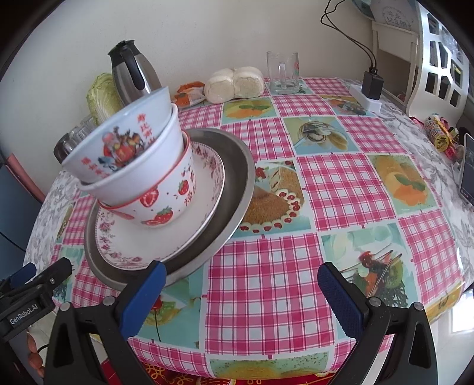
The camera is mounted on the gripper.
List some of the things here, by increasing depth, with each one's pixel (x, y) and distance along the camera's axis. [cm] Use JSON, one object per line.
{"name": "white ceramic bowl", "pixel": [124, 137], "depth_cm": 9.0}
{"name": "white ceramic bowl", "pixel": [133, 180], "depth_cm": 11.2}
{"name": "white ceramic bowl", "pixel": [170, 196], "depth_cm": 14.7}
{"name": "white floral plate", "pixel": [124, 245], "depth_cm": 17.8}
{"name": "round metal tray", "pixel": [237, 158], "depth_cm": 19.0}
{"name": "white power strip", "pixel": [370, 105], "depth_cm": 30.1}
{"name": "clear glass mug", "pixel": [283, 68], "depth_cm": 31.0}
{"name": "white bread bun", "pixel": [248, 82], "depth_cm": 35.7}
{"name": "white bread bun", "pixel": [219, 88], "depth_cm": 36.7}
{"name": "orange snack package", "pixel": [192, 94], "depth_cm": 40.3}

